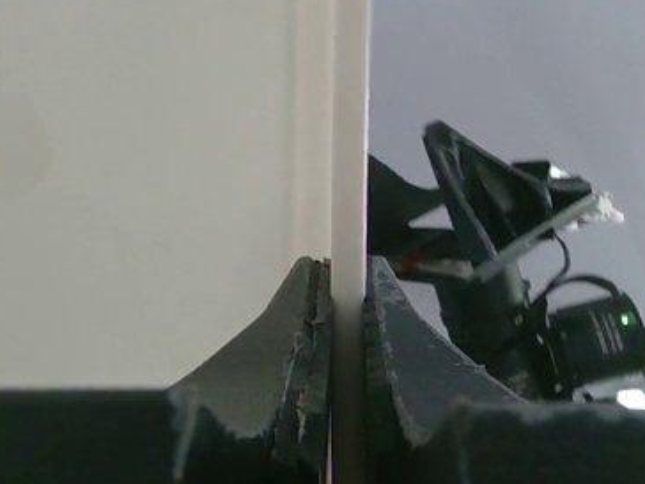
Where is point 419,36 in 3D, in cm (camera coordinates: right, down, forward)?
(9.6, -20.3, 67.0)

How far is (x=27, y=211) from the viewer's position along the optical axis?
0.196m

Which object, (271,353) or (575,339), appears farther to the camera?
(575,339)

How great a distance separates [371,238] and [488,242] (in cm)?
10.5

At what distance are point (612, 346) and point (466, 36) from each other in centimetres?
36.4

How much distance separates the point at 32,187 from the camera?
195 millimetres

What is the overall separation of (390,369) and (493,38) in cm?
65.7

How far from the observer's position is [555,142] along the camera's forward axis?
0.749m

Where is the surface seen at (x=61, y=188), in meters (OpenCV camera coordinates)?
(-0.073, -0.015, 0.196)

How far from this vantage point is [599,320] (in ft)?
1.444

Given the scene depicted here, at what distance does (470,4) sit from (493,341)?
368 millimetres

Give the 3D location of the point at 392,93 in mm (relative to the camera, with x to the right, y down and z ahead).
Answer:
(71, -151, 694)

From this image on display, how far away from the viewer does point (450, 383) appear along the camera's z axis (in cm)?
8.2

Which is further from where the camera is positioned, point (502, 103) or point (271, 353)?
point (502, 103)

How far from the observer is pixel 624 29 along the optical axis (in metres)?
0.698

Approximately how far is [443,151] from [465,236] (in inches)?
1.91

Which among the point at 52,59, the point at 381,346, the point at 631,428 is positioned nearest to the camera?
the point at 631,428

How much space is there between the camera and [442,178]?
374 mm

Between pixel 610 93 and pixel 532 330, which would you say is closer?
pixel 532 330

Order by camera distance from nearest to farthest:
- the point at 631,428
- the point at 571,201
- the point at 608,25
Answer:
1. the point at 631,428
2. the point at 571,201
3. the point at 608,25

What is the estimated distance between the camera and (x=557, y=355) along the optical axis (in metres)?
0.446

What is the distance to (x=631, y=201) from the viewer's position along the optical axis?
2.629 feet

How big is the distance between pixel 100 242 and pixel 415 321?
0.405 feet
